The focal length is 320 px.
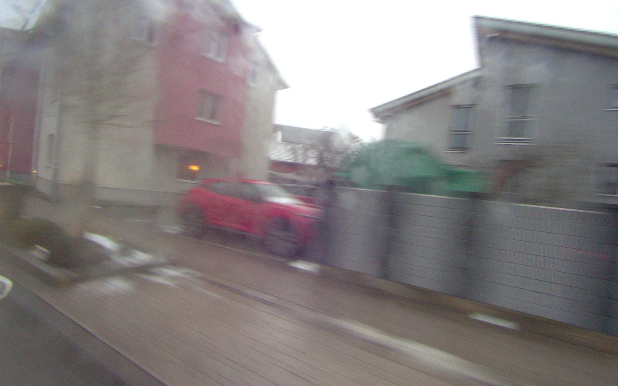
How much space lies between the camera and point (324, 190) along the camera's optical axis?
5.72 metres

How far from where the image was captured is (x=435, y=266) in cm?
468

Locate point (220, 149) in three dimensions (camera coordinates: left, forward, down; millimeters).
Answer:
(4210, 14961, -2360)

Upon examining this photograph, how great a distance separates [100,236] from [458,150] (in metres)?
15.5

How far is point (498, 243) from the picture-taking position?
430cm

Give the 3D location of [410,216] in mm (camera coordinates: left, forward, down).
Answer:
(-1551, 4900, 221)

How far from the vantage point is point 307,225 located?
6.79 m

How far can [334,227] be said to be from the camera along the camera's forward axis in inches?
219

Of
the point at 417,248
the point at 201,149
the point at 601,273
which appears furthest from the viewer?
the point at 201,149

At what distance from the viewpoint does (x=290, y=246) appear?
683 cm

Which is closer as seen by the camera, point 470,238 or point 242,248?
point 470,238

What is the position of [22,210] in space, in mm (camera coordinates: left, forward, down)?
(5106, 5621, 152)

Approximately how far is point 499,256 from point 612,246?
114 cm

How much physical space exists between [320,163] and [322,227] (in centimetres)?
1725

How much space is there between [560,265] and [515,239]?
0.55 m

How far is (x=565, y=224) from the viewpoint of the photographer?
394cm

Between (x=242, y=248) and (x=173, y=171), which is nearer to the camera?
(x=242, y=248)

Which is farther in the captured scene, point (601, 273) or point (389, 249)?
point (389, 249)

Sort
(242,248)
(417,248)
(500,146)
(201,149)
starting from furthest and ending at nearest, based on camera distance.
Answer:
(201,149), (500,146), (242,248), (417,248)

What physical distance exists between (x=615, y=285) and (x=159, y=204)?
15.1 m

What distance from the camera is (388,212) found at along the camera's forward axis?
5.03 m

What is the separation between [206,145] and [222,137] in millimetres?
960

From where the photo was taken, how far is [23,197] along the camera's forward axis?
5.64m
